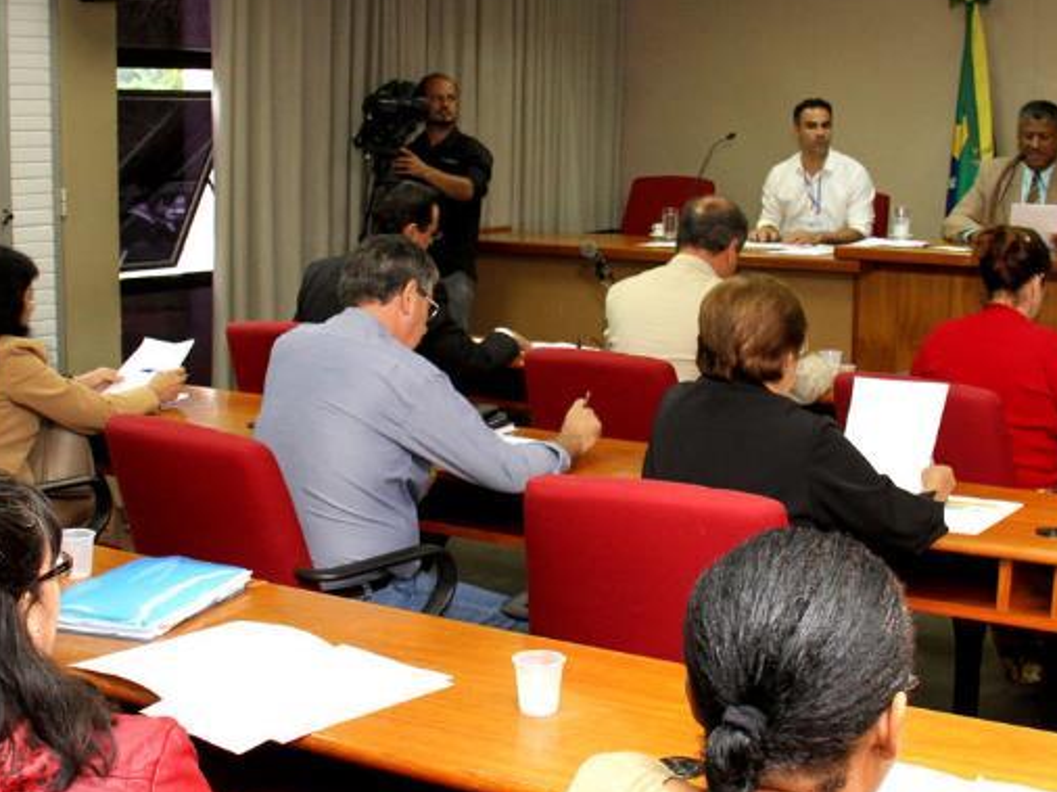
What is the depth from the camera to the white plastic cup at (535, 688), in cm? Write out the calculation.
Edges: (539, 649), (539, 719)
Real size across the view ≈ 9.4 cm
Size in pixels = 719 - 649 = 70 px
Focal length ≈ 1780 px
Distance = focal length * real size / size in pixels = 1780 * 9.4 / 70 = 239.0 cm
